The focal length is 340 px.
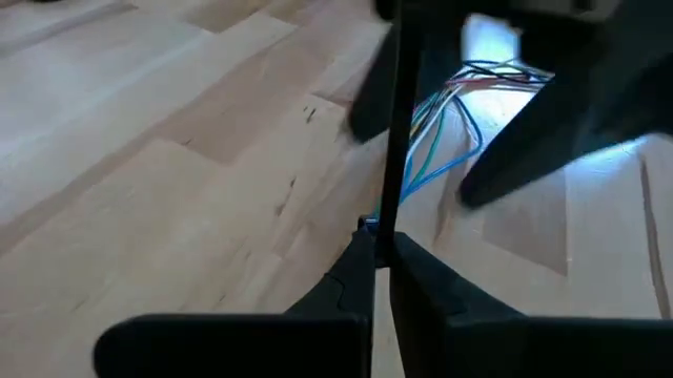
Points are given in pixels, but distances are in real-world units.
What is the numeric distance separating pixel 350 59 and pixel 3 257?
23.9cm

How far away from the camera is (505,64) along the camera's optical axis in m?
0.304

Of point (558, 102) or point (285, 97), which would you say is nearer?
point (558, 102)

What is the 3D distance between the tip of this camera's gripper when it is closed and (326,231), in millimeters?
56

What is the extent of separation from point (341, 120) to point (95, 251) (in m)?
0.148

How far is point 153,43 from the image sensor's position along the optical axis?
0.241 meters

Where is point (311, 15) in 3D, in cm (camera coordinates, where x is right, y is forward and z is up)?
(-2.6, 31.3, 16.4)

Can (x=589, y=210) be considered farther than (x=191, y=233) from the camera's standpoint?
Yes

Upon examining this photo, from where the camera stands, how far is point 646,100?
0.102 m

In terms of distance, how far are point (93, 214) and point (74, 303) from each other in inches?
1.62

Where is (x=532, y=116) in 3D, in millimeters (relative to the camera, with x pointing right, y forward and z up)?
(64, 112, 25)

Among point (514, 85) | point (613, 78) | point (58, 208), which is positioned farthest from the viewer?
point (514, 85)

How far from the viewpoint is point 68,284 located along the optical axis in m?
0.132

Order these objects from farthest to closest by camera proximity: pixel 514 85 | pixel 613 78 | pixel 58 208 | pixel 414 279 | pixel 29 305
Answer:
pixel 514 85
pixel 58 208
pixel 29 305
pixel 613 78
pixel 414 279

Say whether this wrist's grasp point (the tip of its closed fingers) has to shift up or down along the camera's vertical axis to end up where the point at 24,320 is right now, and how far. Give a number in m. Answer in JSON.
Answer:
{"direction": "down", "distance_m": 0.028}

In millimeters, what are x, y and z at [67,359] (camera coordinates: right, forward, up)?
(-94, 117, -58)

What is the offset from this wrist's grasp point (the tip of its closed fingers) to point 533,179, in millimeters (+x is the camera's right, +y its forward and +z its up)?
(56, 6, 24)

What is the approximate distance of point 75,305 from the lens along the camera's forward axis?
128 millimetres

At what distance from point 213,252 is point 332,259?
0.052 m

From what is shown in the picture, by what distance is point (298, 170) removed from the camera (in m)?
0.186

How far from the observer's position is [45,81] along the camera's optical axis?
20.1 cm

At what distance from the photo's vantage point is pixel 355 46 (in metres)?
0.288

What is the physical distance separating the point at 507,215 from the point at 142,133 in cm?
20.6

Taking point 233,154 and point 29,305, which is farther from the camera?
point 233,154

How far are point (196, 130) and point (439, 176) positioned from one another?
14.3cm

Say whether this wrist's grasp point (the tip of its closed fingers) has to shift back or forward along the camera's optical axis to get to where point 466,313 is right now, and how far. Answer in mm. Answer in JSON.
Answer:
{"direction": "back", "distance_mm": 51}

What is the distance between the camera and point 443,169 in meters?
0.206
